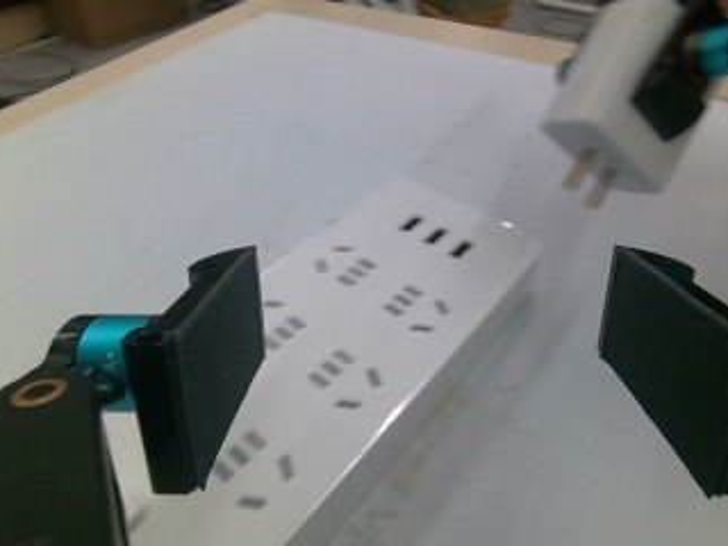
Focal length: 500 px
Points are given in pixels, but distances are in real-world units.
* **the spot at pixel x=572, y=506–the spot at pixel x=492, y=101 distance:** 31.0cm
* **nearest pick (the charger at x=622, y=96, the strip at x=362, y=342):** The charger
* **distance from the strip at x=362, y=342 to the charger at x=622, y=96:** 12.1cm
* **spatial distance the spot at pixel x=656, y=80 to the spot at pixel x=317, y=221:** 18.2cm
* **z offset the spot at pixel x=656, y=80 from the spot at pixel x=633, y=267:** 5.6cm
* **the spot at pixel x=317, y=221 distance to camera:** 28.4cm
